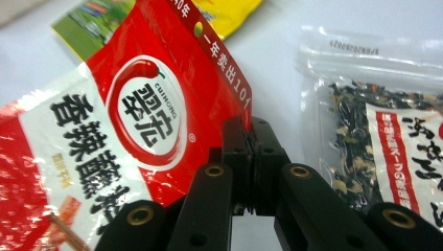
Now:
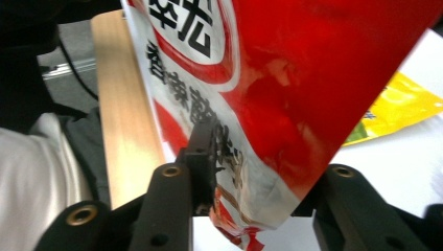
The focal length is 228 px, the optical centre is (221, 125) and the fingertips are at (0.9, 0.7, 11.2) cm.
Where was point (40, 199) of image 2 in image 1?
out of view
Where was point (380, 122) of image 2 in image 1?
[224, 20]
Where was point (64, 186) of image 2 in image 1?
out of view
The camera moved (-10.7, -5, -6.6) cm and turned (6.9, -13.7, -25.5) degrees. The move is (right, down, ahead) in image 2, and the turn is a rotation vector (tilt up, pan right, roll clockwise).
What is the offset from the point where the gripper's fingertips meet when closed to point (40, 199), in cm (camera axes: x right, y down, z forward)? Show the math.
Match in image 1: out of view, so can't triangulate
Estimated depth ≈ 24.8 cm
Right of the camera ≈ -19.9 cm
Down from the camera ≈ 8.1 cm
Offset = (right, down, depth) − fingertips = (-19.9, 8.1, 24.8) − (0.9, 0.7, 11.2) = (-20.8, 7.4, 13.6) cm
Would closing now pinch that exact spot? no
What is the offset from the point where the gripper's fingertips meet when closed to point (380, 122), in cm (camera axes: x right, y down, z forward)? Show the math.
Match in image 1: (224, 20)
Lens distortion: small
With the camera's turn undone = (224, 20) rotated by (-6.9, 13.7, 25.5) degrees = (317, 70)
Disparity in x = 317 − 380 = -63 px
Pixels from centre = 317 − 221 = 96 px
Depth = (focal length × move right − pixels from centre × move ahead) / disparity = (228 × (-10.7) − 96 × (-6.6)) / (-63) = (-2439.6 − (-633.6)) / (-63) = -1806 / (-63) = 28.7 cm
Right of the camera ≈ 20.3 cm
Down from the camera ≈ -0.3 cm
Offset = (right, down, depth) − fingertips = (20.3, -0.3, 28.7) − (0.9, 0.7, 11.2) = (19.4, -1.0, 17.5) cm
Would closing now pinch that exact spot? no
